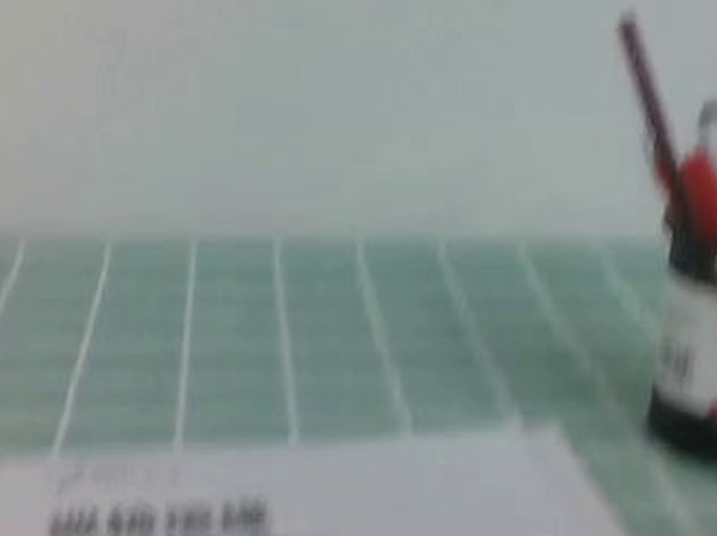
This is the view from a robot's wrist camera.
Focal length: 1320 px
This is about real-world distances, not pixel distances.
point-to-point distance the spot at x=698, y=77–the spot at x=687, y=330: 238mm
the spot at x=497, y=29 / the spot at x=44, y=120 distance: 237mm
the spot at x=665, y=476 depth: 498mm
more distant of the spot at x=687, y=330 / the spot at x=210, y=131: the spot at x=210, y=131
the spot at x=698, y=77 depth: 698mm
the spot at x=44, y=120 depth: 673mm
